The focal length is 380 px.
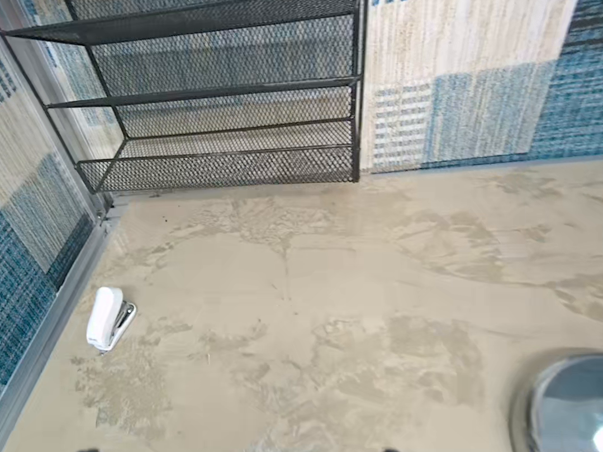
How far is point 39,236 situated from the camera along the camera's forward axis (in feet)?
1.542

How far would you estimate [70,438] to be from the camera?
301 mm

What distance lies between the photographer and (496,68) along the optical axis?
1.677 ft

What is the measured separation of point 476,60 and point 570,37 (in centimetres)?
9.2

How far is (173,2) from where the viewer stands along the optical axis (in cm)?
44.7

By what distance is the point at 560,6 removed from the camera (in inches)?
18.75

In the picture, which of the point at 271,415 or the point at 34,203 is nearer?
the point at 271,415

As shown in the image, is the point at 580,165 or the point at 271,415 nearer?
the point at 271,415

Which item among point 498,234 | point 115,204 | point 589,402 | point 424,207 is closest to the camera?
point 589,402

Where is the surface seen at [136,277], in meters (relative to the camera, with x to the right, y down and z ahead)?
(-0.210, 0.061, 0.442)

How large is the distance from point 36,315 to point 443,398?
490 mm

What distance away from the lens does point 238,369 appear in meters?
0.347

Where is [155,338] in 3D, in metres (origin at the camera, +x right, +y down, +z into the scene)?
(-0.159, 0.113, 0.375)

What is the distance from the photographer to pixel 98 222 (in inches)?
23.07

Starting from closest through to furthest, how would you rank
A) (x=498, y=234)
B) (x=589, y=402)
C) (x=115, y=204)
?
(x=589, y=402), (x=498, y=234), (x=115, y=204)

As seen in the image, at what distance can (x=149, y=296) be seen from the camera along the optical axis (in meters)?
0.419

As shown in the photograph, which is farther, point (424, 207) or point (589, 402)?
point (424, 207)

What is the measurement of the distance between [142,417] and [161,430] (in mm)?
24

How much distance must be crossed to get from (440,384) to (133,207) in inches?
18.11

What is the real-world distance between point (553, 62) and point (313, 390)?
45.1 centimetres

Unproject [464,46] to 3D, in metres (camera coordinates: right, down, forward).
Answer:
(0.181, -0.193, 0.495)

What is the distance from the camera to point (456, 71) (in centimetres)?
51.1

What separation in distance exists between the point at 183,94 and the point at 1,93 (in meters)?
0.239
